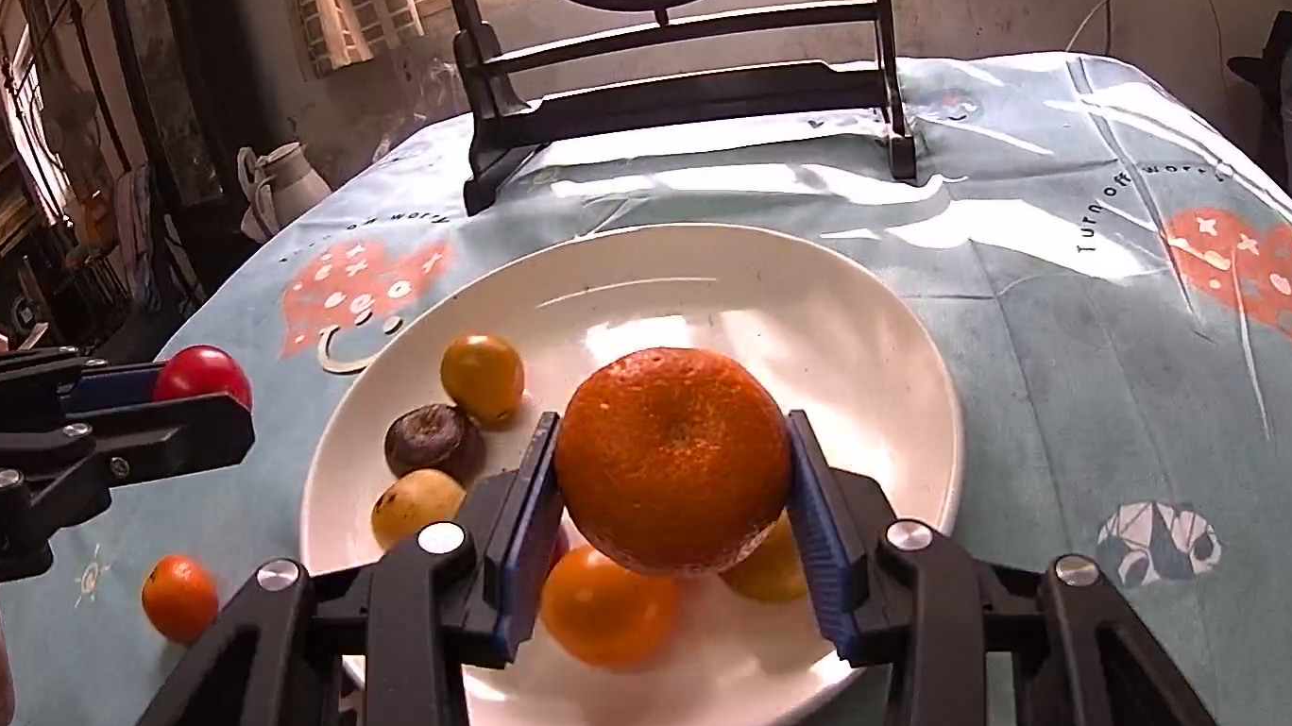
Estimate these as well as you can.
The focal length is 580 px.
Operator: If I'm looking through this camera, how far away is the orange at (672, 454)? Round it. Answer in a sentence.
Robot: From where the picture was taken, the orange at (672, 454) is about 9 centimeters away.
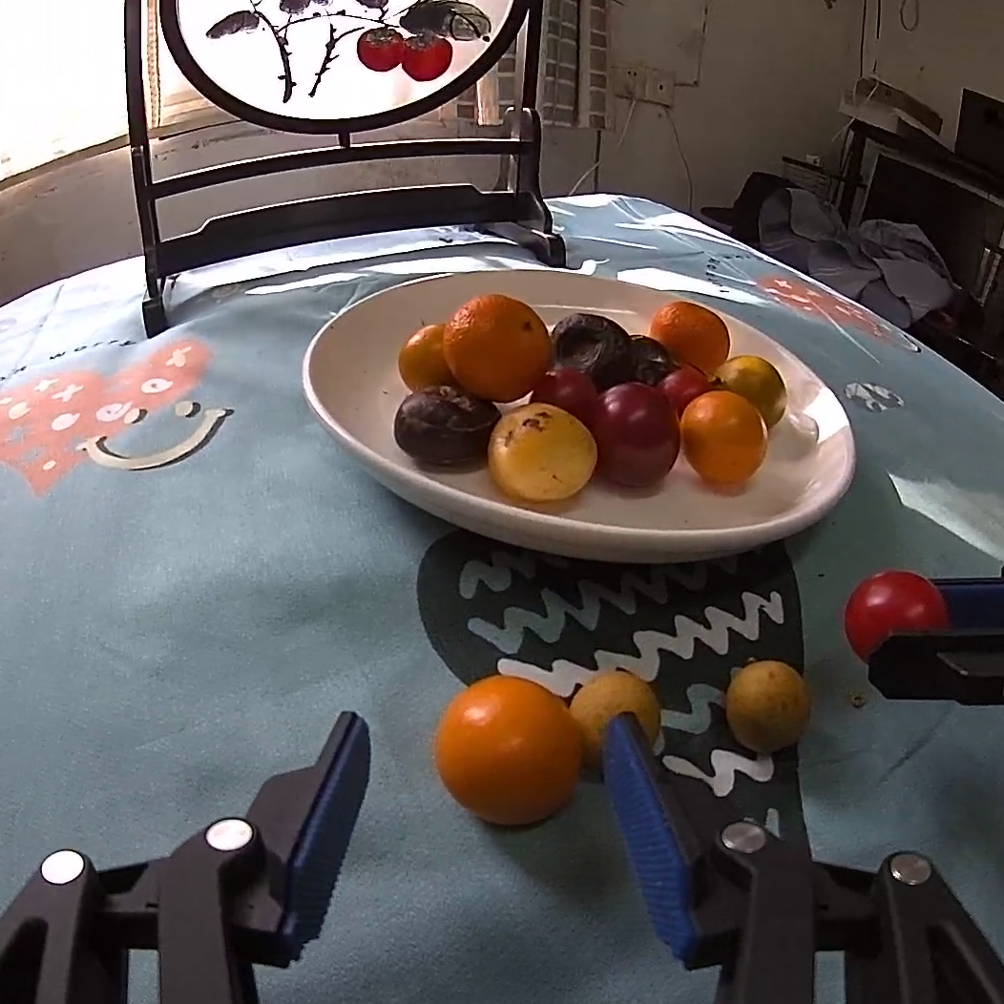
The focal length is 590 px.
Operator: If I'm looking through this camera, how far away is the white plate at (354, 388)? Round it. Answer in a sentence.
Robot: From where the picture was taken, the white plate at (354, 388) is about 26 centimeters away.
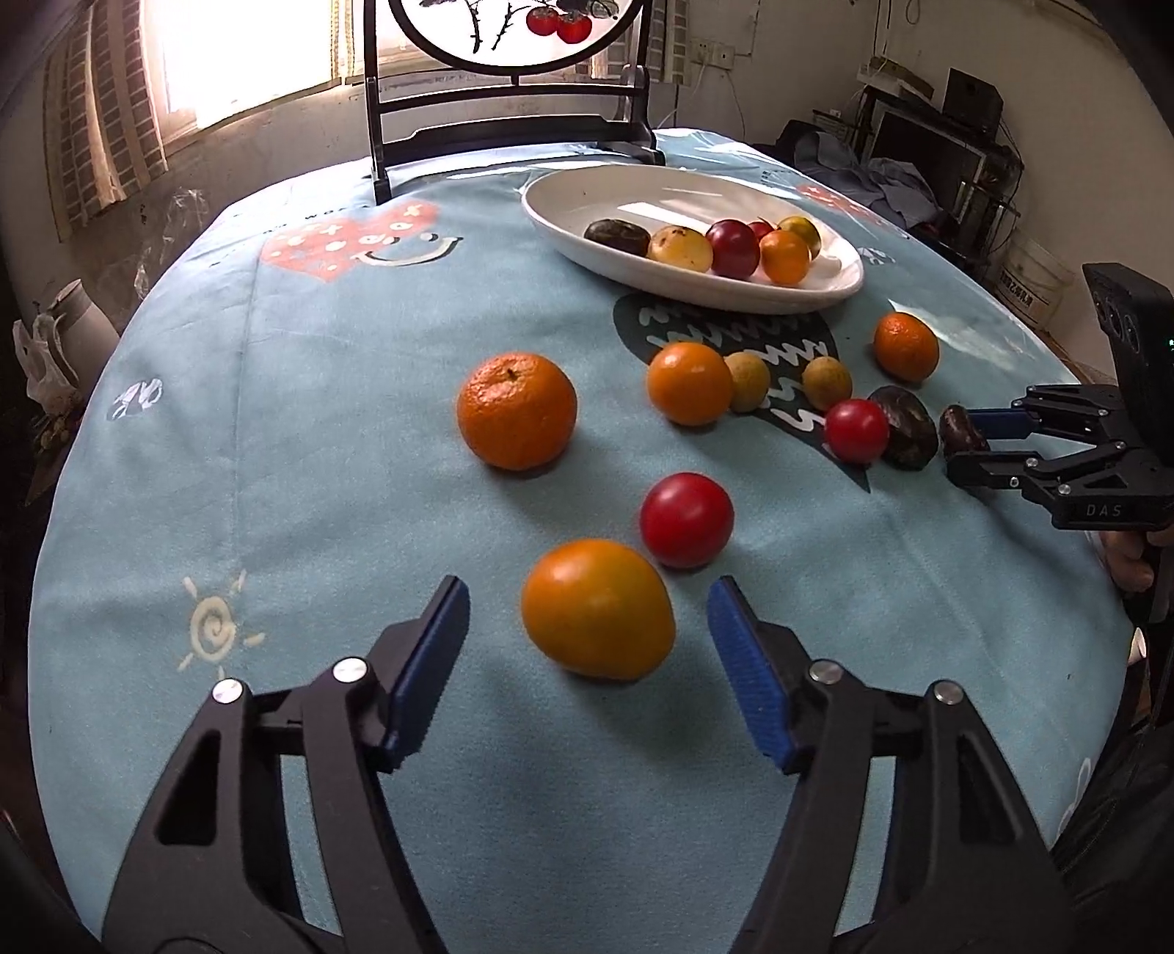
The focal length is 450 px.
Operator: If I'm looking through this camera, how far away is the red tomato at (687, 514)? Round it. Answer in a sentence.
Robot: From where the picture was taken, the red tomato at (687, 514) is about 13 centimeters away.
